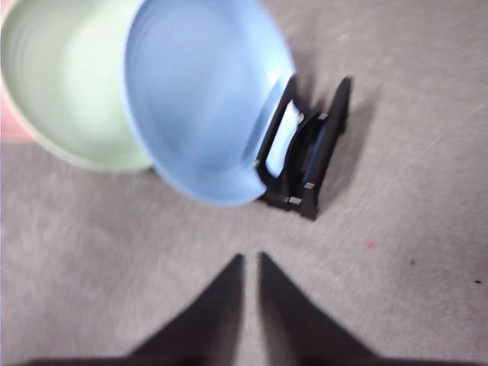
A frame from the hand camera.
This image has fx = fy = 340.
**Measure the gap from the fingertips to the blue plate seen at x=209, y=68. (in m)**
approximately 0.247 m

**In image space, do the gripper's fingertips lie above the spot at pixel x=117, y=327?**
yes

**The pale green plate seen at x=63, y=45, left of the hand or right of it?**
left

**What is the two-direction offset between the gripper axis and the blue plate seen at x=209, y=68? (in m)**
left: 0.039 m, up: 0.055 m

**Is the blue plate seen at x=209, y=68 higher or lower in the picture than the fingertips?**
higher

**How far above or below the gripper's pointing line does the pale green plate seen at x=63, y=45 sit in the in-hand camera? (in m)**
up: 0.075 m

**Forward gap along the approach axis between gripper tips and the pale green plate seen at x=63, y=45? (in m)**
approximately 0.261 m

